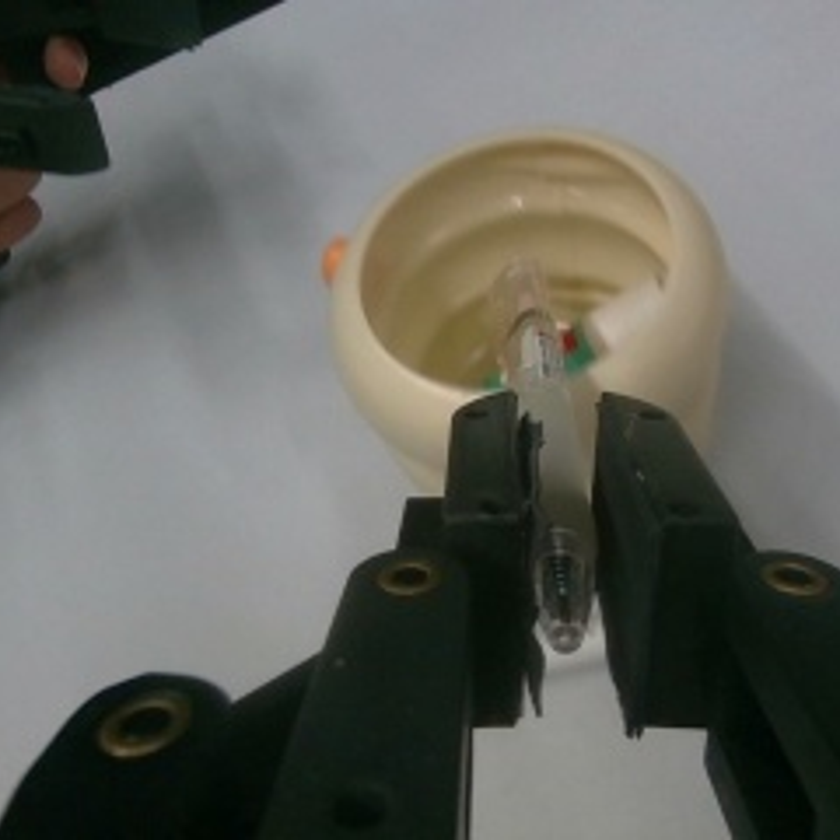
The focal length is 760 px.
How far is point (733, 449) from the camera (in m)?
0.254
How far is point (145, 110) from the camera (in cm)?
40.9
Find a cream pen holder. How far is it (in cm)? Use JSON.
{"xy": [551, 197], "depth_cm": 22.5}
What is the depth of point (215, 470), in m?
0.294
